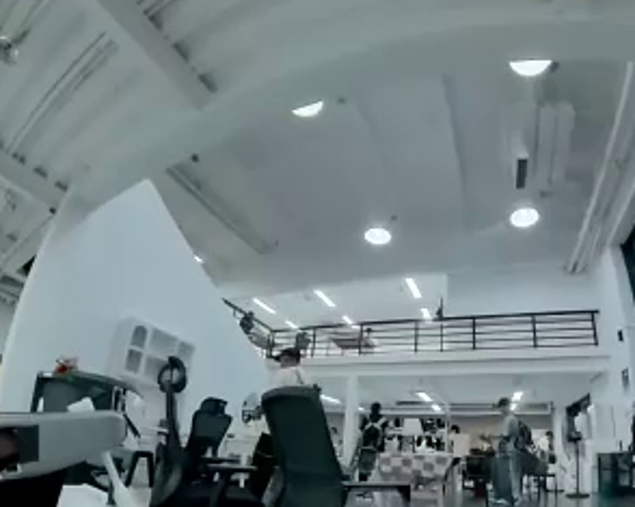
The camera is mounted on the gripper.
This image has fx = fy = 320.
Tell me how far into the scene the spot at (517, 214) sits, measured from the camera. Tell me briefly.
Looks like 5.38 meters.
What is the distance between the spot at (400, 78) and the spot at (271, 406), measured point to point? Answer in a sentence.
They're about 1.60 meters apart.
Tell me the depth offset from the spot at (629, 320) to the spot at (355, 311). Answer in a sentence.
The spot at (355, 311) is 4.69 meters farther back.
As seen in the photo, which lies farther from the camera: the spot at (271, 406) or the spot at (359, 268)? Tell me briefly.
Probably the spot at (359, 268).
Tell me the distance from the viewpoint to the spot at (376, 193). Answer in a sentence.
It's roughly 6.64 meters from the lens.
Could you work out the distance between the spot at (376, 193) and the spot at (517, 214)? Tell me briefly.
Estimated: 2.72 meters.
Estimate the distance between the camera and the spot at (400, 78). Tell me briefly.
Around 1.53 meters.
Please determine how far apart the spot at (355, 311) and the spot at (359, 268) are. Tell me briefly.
Estimated: 1.46 meters.
